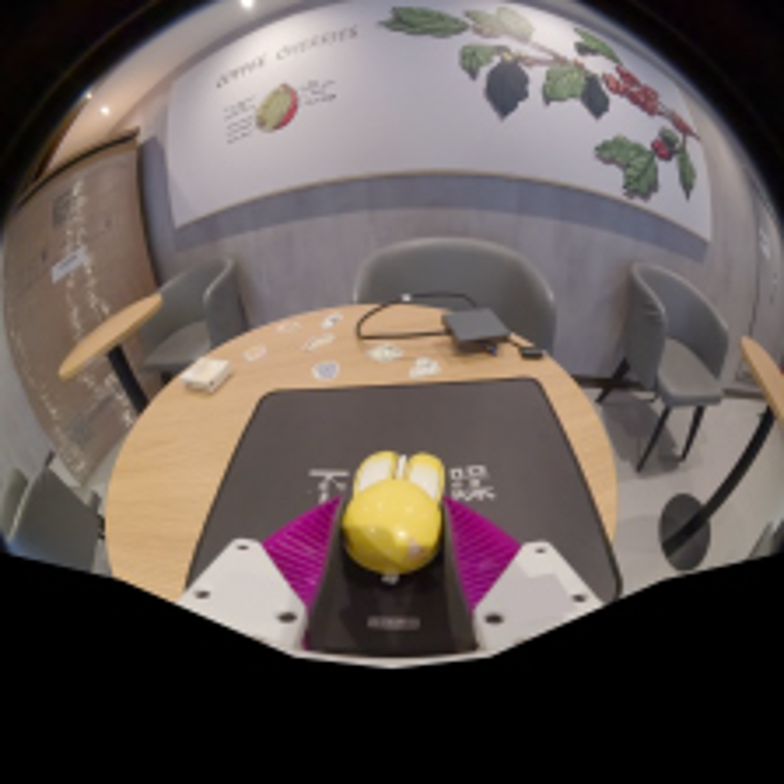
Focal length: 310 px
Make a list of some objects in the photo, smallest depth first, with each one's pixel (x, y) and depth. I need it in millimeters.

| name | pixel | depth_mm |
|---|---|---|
| black mat | [505, 453] | 237 |
| round wooden table | [169, 470] | 242 |
| sticker | [421, 365] | 350 |
| black electronic device | [477, 327] | 353 |
| sticker | [327, 369] | 359 |
| sticker | [386, 351] | 381 |
| gray chair | [498, 278] | 995 |
| gray chair | [201, 309] | 1568 |

